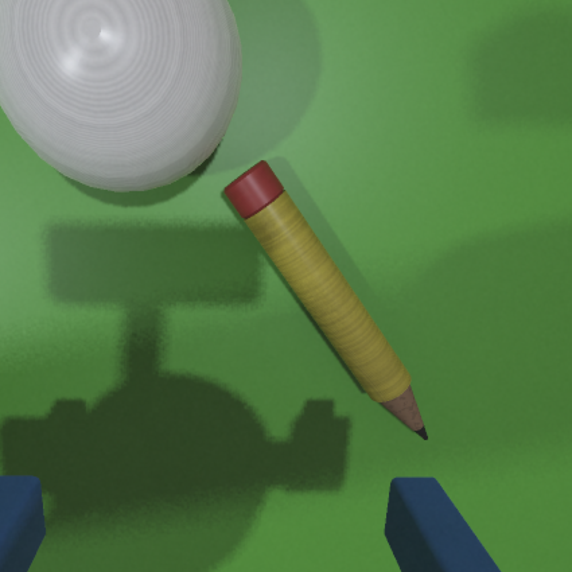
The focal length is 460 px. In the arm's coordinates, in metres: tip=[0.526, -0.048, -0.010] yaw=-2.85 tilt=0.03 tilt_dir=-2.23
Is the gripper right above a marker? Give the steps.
Marker: at (323, 291)
Where the gripper would land: (213, 382)
Offset right in the image ~ 0.039 m
Offset up in the image ~ 0.043 m
Image right, in the arm's axes = (cos(yaw), sin(yaw)) = (cos(-2.85), sin(-2.85)) = (-0.958, -0.287)
Image up, in the arm's axes = (-sin(yaw), cos(yaw)) = (0.287, -0.958)
Move = offset right * image right + offset up * image up = 0.039 * (-0.958, -0.287) + 0.043 * (0.287, -0.958) = (-0.025, -0.052) m
New position = tip + move = (0.526, -0.048) + (-0.025, -0.052) = (0.501, -0.100) m
Length of the move = sqrt((-0.025)**2 + (-0.052)**2) = 0.058 m
Lined up (within 0.02 m)? 0.058 >= 0.02, so no
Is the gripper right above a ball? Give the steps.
Ball: at (113, 53)
Where the gripper would land: (213, 382)
Offset right in the image ~ -0.022 m
Offset up in the image ~ 0.105 m
Image right, in the arm's axes = (cos(yaw), sin(yaw)) = (cos(-2.85), sin(-2.85)) = (-0.958, -0.287)
Image up, in the arm's axes = (-sin(yaw), cos(yaw)) = (0.287, -0.958)
Move = offset right * image right + offset up * image up = -0.022 * (-0.958, -0.287) + 0.105 * (0.287, -0.958) = (0.051, -0.094) m
New position = tip + move = (0.526, -0.048) + (0.051, -0.094) = (0.577, -0.142) m
Length of the move = sqrt(0.051**2 + (-0.094)**2) = 0.107 m
Lined up (within 0.02 m)? 0.107 >= 0.02, so no
